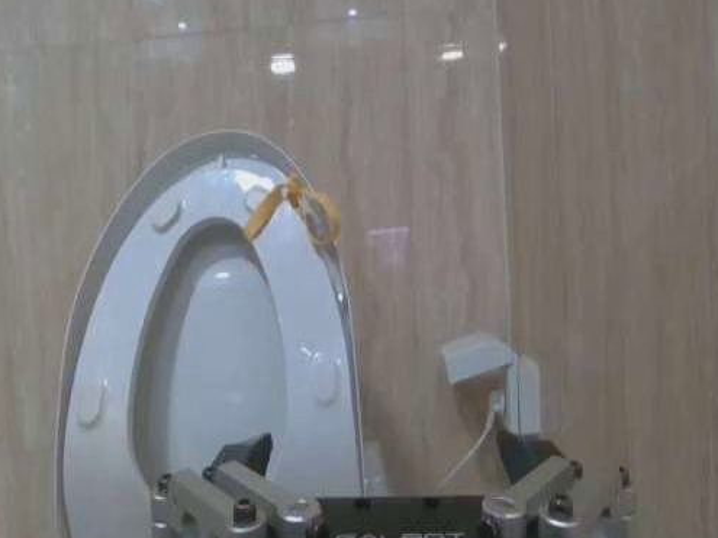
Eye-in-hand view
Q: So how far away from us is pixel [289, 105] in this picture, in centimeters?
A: It's roughly 93.0 cm from the lens.
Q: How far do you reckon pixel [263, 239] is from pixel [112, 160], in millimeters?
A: roughly 492 mm
